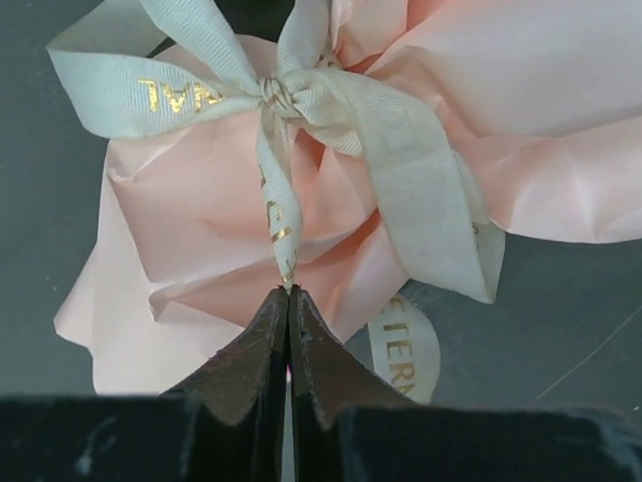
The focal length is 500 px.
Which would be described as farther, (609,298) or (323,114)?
(609,298)

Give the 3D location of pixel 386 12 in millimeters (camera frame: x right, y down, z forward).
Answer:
(21, -72, 157)

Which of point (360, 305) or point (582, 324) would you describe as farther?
point (582, 324)

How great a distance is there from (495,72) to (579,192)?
0.170 feet

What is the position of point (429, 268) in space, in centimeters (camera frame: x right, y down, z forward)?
(3.7, 0.9, 17.2)

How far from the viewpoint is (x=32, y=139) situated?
221mm

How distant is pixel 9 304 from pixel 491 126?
22.9cm

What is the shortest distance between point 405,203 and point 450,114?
32 mm

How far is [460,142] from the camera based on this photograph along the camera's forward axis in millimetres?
164

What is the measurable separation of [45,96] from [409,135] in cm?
16.8

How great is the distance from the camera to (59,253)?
231mm

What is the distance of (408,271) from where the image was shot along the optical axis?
17.3 cm

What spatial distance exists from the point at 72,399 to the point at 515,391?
0.234 m

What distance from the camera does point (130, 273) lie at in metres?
0.164

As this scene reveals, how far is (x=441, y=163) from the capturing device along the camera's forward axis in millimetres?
149

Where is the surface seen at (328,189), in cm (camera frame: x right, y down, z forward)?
(0.2, -1.7, 16.2)

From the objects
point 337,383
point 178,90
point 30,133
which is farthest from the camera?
point 30,133

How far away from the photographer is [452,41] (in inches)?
5.75

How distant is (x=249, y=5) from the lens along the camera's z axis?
0.206 m

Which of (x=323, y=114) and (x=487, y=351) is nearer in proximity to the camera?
(x=323, y=114)

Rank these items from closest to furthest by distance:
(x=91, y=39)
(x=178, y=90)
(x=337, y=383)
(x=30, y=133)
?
1. (x=337, y=383)
2. (x=178, y=90)
3. (x=91, y=39)
4. (x=30, y=133)

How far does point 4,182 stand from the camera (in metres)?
0.225

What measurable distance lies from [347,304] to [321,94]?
0.073 metres
